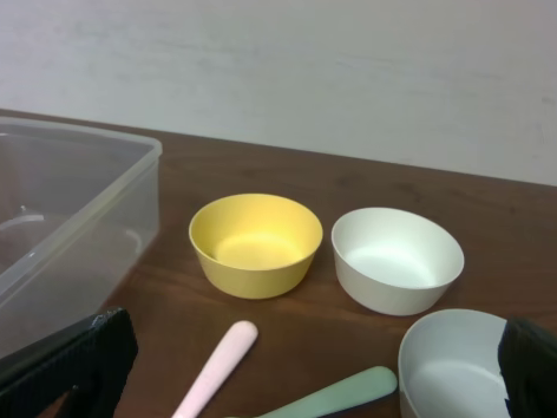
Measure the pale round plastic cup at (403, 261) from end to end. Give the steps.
Real size ≈ 11.0 cm
Edges: (335, 261), (463, 261)
Size in pixels = 463 - 335 = 128 px
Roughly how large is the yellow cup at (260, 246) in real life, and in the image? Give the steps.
Real size ≈ 11.0 cm
Edges: (194, 246), (318, 246)
Size in pixels = 318 - 194 = 124 px
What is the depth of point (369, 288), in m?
0.312
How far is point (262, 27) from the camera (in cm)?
50.1
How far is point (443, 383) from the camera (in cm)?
27.8
